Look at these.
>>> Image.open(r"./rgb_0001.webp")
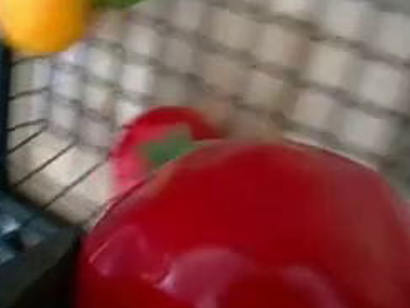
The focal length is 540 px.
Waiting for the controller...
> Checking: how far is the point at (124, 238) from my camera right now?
83 millimeters
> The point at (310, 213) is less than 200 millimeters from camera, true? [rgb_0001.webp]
yes
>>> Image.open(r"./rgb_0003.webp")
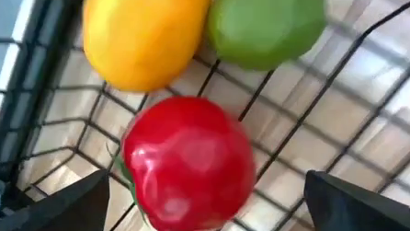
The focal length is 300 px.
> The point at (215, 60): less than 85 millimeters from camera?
no
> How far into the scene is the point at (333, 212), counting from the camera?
91 millimeters
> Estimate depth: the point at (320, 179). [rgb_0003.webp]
99 millimeters
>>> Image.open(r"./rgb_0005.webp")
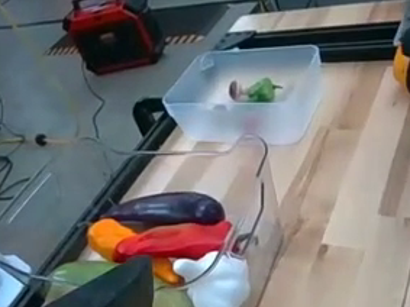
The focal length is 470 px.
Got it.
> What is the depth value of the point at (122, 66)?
3212 millimeters
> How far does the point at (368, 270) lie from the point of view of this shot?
400 millimeters
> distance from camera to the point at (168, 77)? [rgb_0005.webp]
2921 millimeters
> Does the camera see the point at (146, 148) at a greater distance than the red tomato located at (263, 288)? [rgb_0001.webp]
yes
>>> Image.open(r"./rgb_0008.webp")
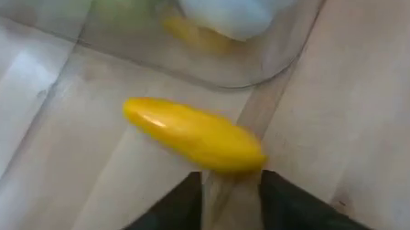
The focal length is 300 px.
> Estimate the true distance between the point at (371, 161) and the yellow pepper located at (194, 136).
62 millimeters
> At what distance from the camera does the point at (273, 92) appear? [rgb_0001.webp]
298 millimeters
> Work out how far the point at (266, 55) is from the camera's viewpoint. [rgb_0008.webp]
124 millimeters
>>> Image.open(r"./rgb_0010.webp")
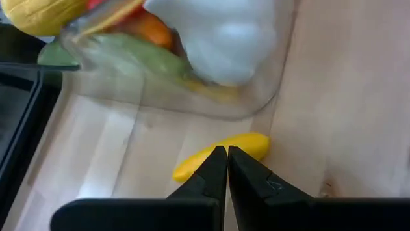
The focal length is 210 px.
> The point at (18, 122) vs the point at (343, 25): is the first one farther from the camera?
yes
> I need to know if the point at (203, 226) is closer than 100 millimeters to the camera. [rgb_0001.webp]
yes
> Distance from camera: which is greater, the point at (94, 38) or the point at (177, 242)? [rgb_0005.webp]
the point at (94, 38)
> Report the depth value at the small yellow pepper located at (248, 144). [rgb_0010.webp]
117 millimeters
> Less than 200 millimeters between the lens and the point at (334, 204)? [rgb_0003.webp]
yes
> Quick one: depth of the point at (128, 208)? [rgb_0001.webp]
87 millimeters
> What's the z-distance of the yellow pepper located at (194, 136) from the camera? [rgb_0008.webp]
106 millimeters
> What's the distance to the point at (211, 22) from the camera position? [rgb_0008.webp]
112 millimeters
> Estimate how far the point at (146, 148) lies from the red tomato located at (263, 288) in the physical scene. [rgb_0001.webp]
207 millimeters
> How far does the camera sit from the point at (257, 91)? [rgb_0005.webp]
651 millimeters
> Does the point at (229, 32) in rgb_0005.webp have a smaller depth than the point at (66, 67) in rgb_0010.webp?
no
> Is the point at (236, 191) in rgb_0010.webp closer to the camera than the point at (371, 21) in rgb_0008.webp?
yes
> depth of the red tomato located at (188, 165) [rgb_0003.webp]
120 millimeters
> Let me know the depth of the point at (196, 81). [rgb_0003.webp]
180 millimeters
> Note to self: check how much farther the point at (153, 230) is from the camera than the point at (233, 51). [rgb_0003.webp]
77 millimeters
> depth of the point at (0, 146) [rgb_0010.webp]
231 millimeters
